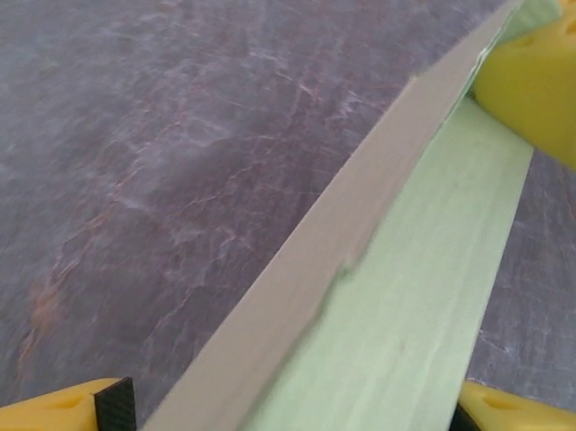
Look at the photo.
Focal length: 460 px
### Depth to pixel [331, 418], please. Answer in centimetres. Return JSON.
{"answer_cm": 7.1}

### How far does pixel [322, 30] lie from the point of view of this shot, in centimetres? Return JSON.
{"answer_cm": 33.9}

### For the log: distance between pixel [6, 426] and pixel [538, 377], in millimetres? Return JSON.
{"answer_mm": 204}

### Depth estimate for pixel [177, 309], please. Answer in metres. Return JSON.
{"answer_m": 0.189}

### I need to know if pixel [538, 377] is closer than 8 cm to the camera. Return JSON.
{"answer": false}

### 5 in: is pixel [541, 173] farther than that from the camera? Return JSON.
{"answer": true}

